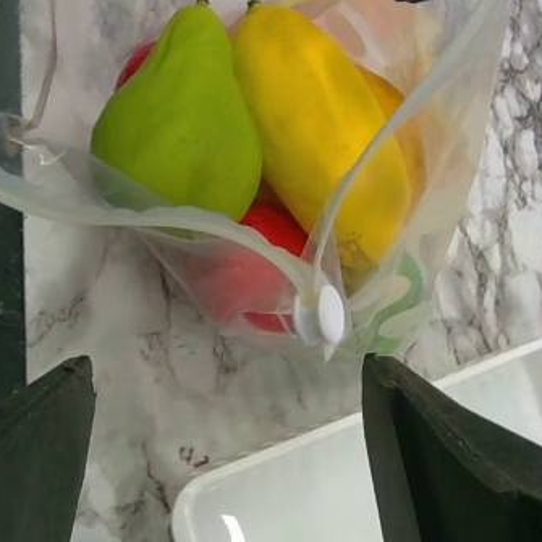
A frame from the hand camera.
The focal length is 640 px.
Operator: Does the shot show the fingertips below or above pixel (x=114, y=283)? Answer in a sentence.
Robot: In the shot, the fingertips are below pixel (x=114, y=283).
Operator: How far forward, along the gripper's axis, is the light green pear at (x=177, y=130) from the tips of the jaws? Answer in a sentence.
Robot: The remaining forward travel before the fingers are even with the light green pear at (x=177, y=130) is 10.6 centimeters.
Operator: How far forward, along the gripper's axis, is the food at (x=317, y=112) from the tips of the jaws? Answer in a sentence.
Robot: The remaining forward travel before the fingers are even with the food at (x=317, y=112) is 12.6 centimeters.
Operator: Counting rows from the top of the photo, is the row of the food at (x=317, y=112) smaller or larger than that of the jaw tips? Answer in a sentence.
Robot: The row number is smaller for the food at (x=317, y=112).
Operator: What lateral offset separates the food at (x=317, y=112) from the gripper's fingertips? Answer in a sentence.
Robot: Centering the tool tip on the food at (x=317, y=112) calls for a sideways translation of 3.0 centimeters right.
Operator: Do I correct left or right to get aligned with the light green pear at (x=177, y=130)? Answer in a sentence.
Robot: Relative to my fingers, the light green pear at (x=177, y=130) is on my left.
